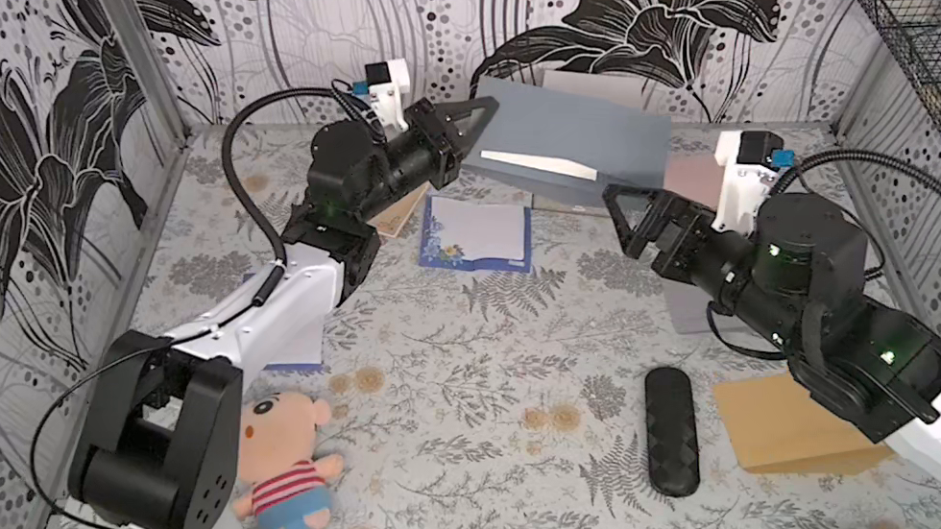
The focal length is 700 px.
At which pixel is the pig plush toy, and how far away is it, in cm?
(286, 500), 78.1 cm
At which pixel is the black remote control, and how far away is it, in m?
(668, 389), 0.907 m
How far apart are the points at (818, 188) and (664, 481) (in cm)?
58.3
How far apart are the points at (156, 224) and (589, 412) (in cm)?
75.5
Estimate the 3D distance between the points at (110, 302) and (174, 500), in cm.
71.4
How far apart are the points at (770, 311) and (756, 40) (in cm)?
72.9
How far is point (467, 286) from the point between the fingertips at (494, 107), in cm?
34.6
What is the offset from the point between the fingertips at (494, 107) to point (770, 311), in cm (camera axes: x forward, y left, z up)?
-24.3, -20.4, -18.5
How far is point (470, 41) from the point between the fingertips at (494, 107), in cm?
39.5
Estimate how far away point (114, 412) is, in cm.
46.8
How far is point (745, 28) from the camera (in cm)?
112.7
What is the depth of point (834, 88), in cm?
121.6
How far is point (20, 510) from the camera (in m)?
0.865
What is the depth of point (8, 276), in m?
0.837
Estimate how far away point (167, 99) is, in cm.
119.3
